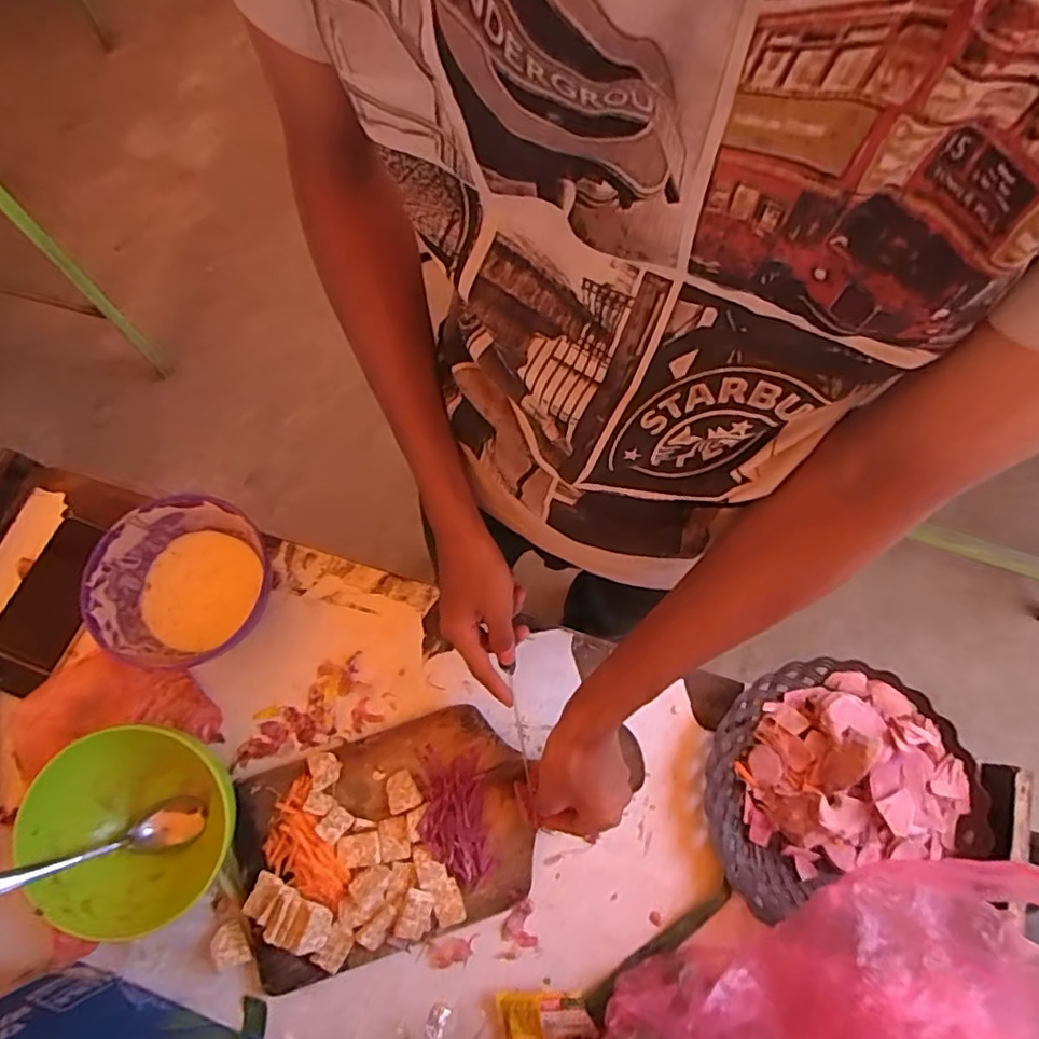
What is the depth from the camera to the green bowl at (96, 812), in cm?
49.9
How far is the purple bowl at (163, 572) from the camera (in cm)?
58.1
